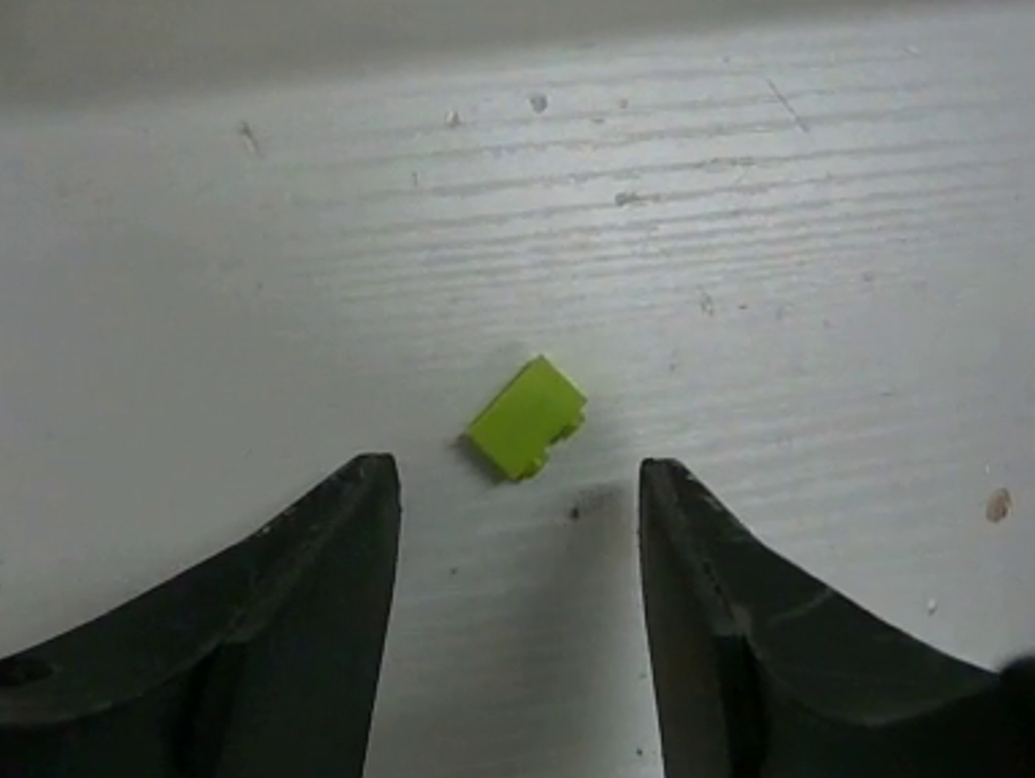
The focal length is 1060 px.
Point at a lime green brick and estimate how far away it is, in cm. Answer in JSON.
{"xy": [540, 410], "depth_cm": 15.3}
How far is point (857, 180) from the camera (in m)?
0.172
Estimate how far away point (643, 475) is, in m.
0.138
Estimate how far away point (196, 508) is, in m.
0.149
